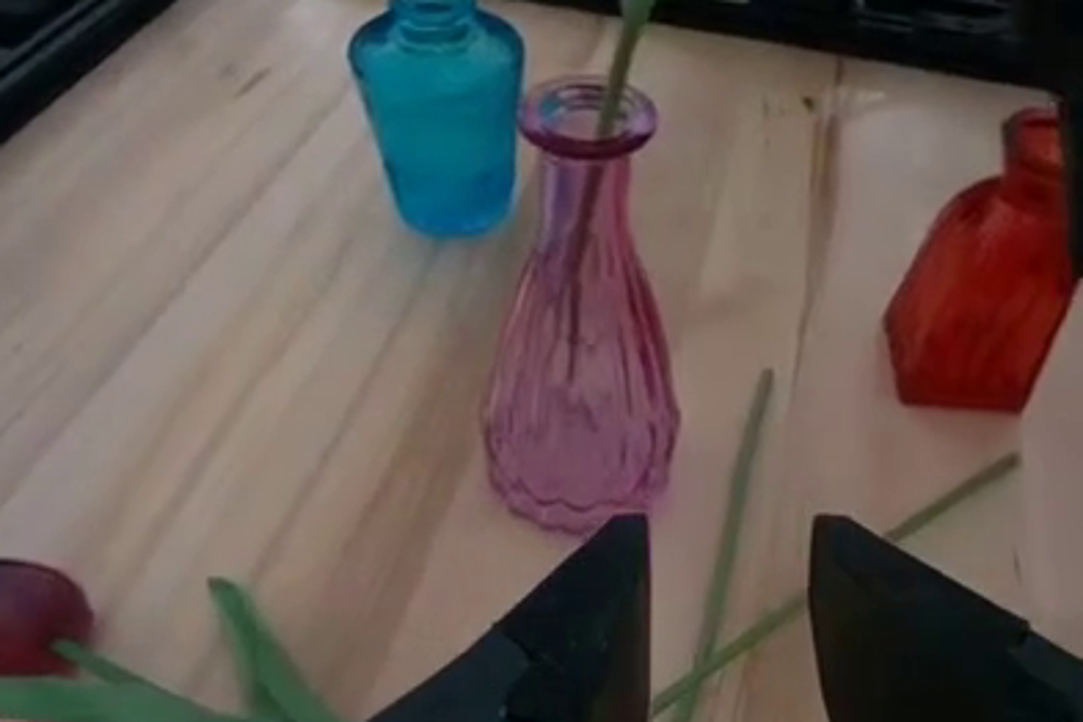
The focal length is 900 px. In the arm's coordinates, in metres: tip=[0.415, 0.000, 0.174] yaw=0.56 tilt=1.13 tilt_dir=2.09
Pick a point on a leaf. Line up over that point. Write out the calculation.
Leaf: pixel (276, 690)
Going straight down, the gripper lands: below the image
Error right in the image ≈ -0.108 m
Error up in the image ≈ 0.059 m
Image right, in the arm's axes = (cos(yaw), sin(yaw)) = (cos(0.56), sin(0.56)) = (0.847, 0.531)
Image up, in the arm's axes = (-sin(yaw), cos(yaw)) = (-0.531, 0.847)
Move = error right × image right + error up × image up = -0.108 × (0.847, 0.531) + 0.059 × (-0.531, 0.847) = (-0.123, -0.007) m
Target = tip + move = (0.415, 0.000) + (-0.123, -0.007) = (0.292, -0.007) m
Length of the move = √((-0.123)² + (-0.007)²) = 0.123 m
Already lined up (within 0.02 m)? 0.123 ≥ 0.02, so no
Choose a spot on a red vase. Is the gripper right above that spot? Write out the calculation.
Red vase: pixel (979, 301)
Going straight down, the gripper lands: below the image
Error right in the image ≈ 0.116 m
Error up in the image ≈ 0.193 m
Image right, in the arm's axes = (cos(yaw), sin(yaw)) = (cos(0.56), sin(0.56)) = (0.847, 0.531)
Image up, in the arm's axes = (-sin(yaw), cos(yaw)) = (-0.531, 0.847)
Move = error right × image right + error up × image up = 0.116 × (0.847, 0.531) + 0.193 × (-0.531, 0.847) = (-0.004, 0.225) m
Target = tip + move = (0.415, 0.000) + (-0.004, 0.225) = (0.411, 0.225) m
Length of the move = √((-0.004)² + 0.225²) = 0.225 m
Lined up (within 0.02 m)? 0.225 ≥ 0.02, so no
